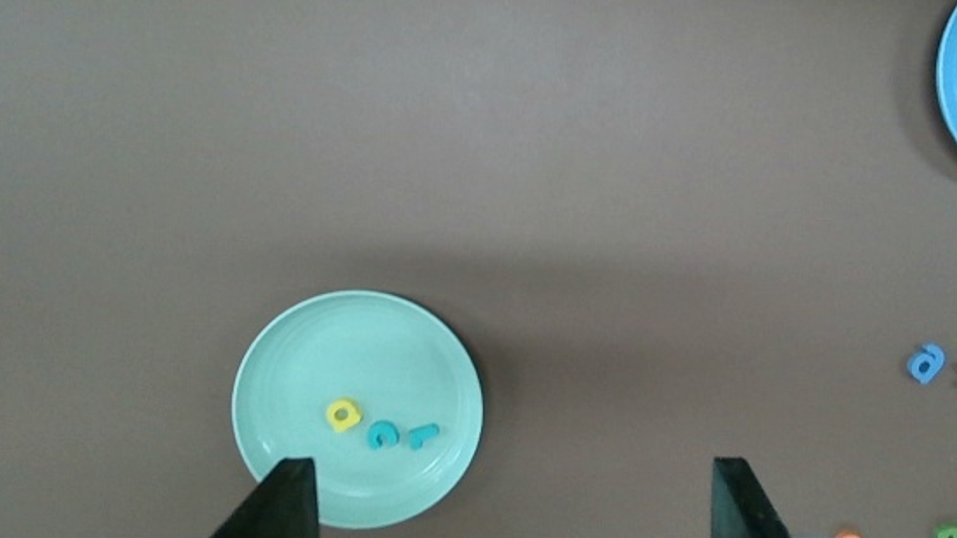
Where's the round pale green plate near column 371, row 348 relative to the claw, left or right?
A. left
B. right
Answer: A
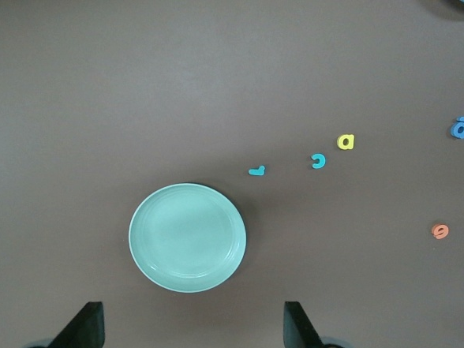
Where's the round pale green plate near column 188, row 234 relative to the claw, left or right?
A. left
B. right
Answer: A
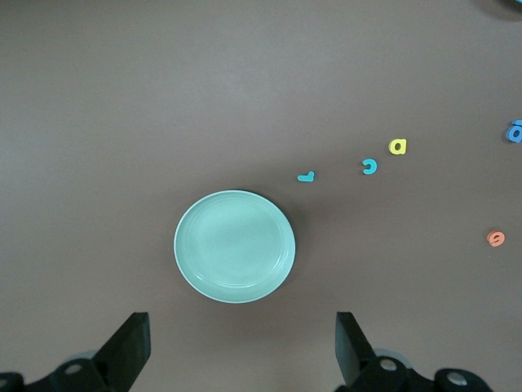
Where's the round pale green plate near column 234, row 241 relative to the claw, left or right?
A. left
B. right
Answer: A
